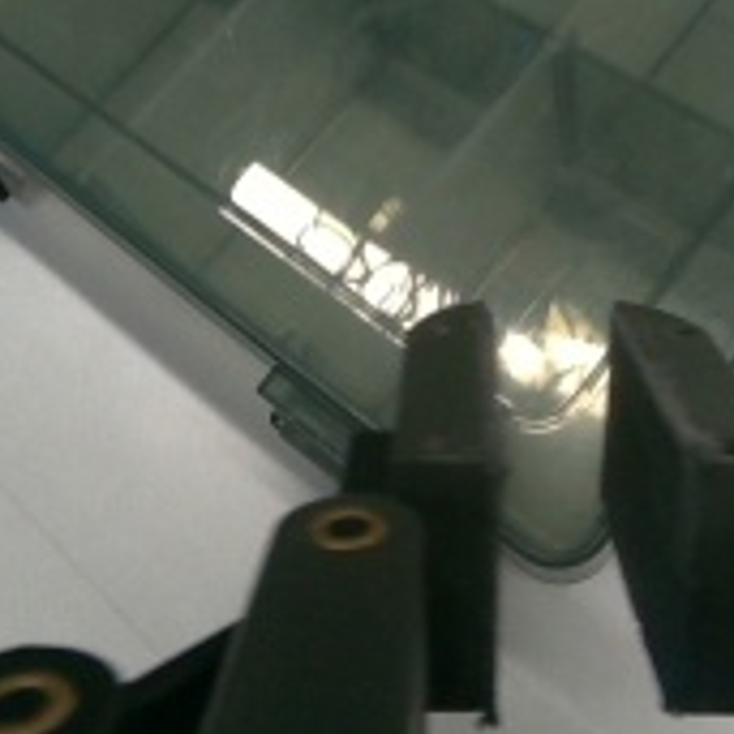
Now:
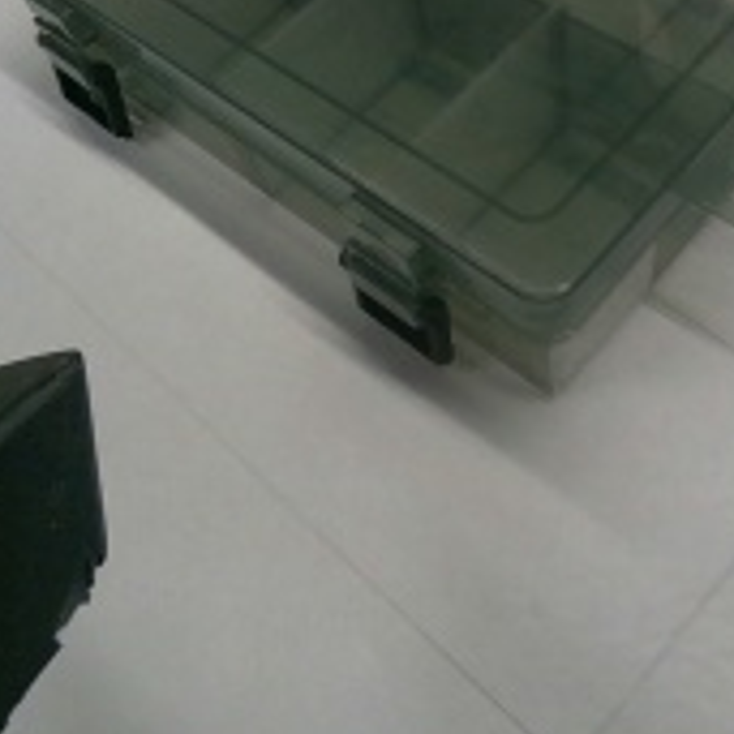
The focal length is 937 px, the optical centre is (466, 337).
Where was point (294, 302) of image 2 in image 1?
[225, 434]
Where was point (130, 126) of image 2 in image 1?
[3, 185]
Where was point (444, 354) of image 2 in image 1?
hidden
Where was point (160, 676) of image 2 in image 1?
out of view
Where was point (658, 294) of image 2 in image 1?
hidden
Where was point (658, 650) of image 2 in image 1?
out of view
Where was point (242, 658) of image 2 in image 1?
out of view
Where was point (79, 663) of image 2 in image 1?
out of view
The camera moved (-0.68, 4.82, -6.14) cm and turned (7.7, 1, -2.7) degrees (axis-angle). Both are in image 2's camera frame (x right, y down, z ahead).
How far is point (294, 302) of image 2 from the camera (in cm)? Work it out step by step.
Same point in image 1: (225, 434)
Lens distortion: small
With the camera's turn undone = (225, 434) rotated by (-7.7, -1, 2.7) degrees = (194, 552)
Shift in y = 552 - 302 = 250 px
Pixels from centre = 552 - 337 = 215 px
Depth = (focal length * move down - pixels from centre * move ahead) / shift = (937 * 4.82 - 215 * (-6.14)) / 250 = (4516.34 - (-1320.1)) / 250 = 5836.44 / 250 = 23.3 cm
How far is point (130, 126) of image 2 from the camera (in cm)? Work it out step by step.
Same point in image 1: (3, 185)
Lens distortion: small
With the camera's turn undone = (3, 185) rotated by (-7.7, -1, 2.7) degrees = (-6, 290)
Shift in y = 290 - 126 = 164 px
Pixels from centre = 290 - 337 = -47 px
Depth = (focal length * move down - pixels from centre * move ahead) / shift = (937 * 4.82 - (-47) * (-6.14)) / 164 = (4516.34 - 288.58) / 164 = 4227.76 / 164 = 25.8 cm
